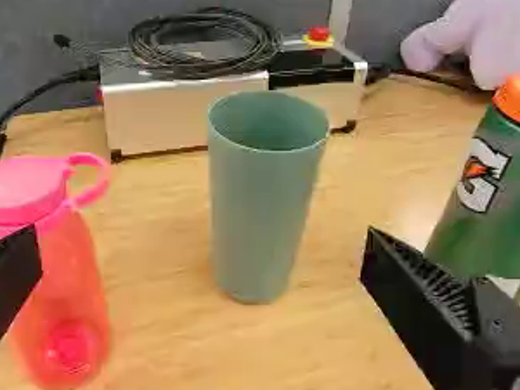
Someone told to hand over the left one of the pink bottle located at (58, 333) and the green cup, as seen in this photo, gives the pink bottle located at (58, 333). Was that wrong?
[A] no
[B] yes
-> A
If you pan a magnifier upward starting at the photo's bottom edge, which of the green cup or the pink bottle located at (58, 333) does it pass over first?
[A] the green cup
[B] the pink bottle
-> B
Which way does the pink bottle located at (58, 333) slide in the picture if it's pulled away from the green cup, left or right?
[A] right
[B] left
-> B
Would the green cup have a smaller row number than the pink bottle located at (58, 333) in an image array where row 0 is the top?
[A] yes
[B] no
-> A
